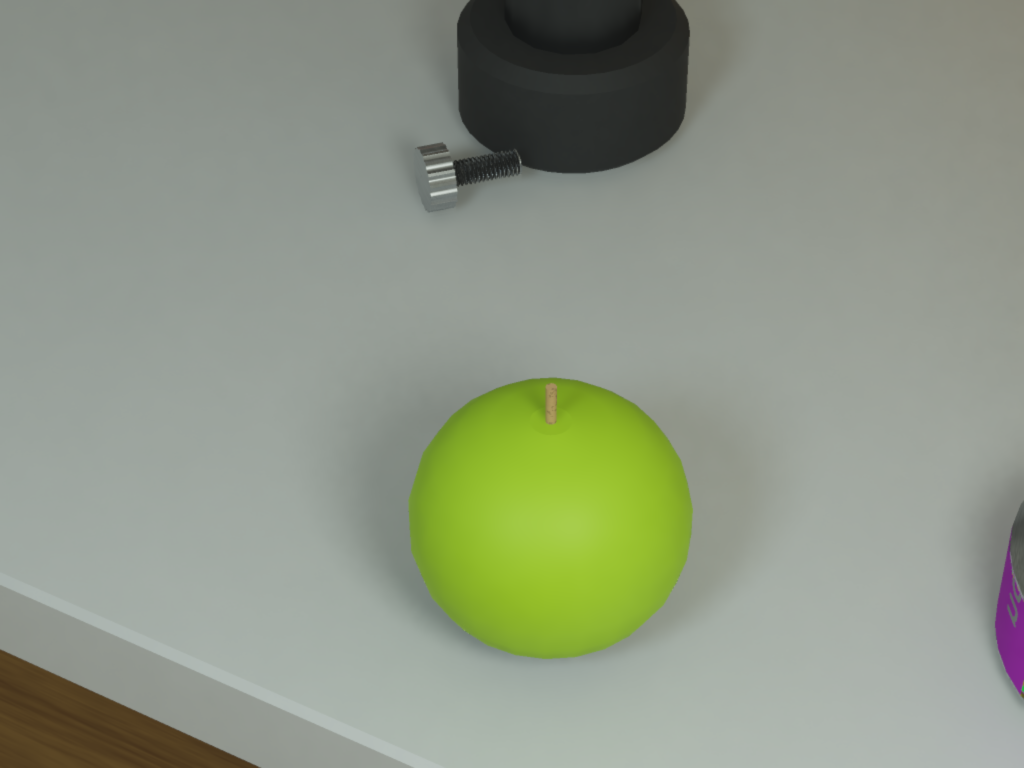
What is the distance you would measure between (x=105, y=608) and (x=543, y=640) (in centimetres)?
11.2

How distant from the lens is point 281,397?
62.7 centimetres

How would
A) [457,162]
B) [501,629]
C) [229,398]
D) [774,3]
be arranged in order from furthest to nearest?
[774,3], [457,162], [229,398], [501,629]

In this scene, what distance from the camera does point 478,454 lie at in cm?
52.7

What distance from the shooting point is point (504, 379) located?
63.2 cm

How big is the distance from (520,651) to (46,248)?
21.6 cm

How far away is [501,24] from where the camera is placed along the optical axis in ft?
2.287

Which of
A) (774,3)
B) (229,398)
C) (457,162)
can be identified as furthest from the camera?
(774,3)

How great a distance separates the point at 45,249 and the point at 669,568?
0.234 metres

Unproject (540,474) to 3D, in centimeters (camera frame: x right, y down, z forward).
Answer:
(0.6, 2.0, 52.0)

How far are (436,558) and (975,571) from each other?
0.139m

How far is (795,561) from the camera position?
1.905 ft

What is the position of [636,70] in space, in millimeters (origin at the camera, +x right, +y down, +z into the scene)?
(36, -90, 681)

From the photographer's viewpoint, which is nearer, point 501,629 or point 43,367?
point 501,629

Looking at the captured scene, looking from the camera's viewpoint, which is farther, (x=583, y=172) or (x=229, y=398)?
(x=583, y=172)

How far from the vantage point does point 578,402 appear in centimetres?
53.5

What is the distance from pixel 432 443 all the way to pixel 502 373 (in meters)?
0.093

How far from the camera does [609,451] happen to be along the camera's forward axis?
1.723 ft

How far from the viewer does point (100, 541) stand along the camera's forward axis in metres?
0.587

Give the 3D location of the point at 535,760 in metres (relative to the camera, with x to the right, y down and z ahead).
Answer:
(0.005, 0.085, 0.534)

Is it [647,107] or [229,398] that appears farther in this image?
[647,107]

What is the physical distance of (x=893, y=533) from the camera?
0.588 metres

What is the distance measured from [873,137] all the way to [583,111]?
9.4 cm
